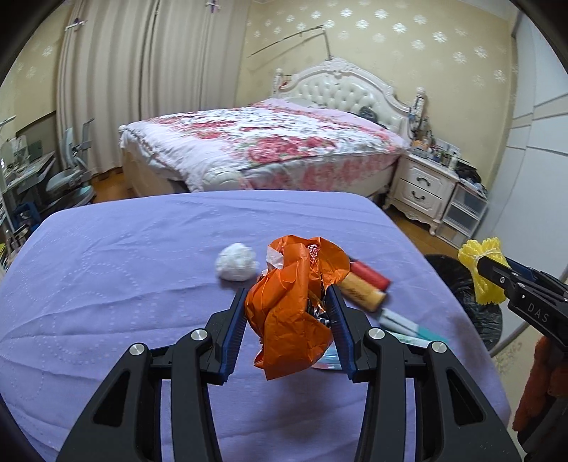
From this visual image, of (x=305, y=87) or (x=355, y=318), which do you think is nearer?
(x=355, y=318)

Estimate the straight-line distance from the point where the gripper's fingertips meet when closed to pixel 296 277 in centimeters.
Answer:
3.0

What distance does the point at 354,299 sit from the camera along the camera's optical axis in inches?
8.71

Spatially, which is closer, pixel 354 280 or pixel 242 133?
pixel 354 280

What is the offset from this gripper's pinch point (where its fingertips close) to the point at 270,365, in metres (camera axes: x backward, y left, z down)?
(0.037, 0.008, 0.027)

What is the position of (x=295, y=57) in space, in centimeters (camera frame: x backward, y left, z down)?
(-209.8, -10.7, -234.5)

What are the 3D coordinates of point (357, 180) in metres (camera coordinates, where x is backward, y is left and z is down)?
(-1.122, -0.383, -0.318)

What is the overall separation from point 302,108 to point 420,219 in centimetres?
154.6

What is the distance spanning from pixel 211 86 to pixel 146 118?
985mm

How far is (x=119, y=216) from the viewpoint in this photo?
0.301 meters

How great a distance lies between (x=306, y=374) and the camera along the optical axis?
0.158m

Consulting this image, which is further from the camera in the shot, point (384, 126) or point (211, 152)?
point (384, 126)

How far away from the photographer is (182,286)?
0.214 m

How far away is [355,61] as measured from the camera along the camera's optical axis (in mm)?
1685

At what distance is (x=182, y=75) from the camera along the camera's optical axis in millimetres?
1884

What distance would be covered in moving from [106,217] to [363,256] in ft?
1.433

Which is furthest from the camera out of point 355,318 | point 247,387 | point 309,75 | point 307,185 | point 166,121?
point 309,75

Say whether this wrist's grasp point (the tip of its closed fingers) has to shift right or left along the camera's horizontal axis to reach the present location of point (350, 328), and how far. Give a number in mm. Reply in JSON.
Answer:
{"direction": "right", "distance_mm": 26}

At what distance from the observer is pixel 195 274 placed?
231mm

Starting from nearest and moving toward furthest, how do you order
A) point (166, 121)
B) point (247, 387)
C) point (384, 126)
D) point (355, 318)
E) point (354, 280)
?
1. point (355, 318)
2. point (247, 387)
3. point (354, 280)
4. point (166, 121)
5. point (384, 126)

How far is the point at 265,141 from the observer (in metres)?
0.694

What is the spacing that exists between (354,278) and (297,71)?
2.931 meters

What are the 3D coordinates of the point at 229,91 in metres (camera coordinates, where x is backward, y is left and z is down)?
(-2.533, 0.827, -2.124)

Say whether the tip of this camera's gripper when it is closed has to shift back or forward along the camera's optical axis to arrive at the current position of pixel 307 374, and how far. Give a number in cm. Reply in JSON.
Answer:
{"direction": "forward", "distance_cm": 2.7}

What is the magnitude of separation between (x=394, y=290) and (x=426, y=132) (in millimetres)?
2081

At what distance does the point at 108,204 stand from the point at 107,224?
0.289 ft

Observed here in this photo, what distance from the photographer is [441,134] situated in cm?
150.7
